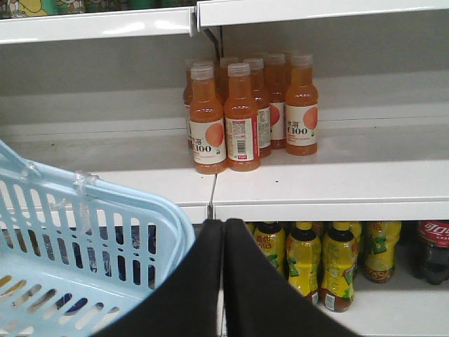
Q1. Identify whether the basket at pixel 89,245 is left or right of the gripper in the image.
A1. left

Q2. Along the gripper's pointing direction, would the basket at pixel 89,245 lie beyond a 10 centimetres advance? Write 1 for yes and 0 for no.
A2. 1

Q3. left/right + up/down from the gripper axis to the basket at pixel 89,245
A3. 13.8 centimetres to the left and 14.8 centimetres down

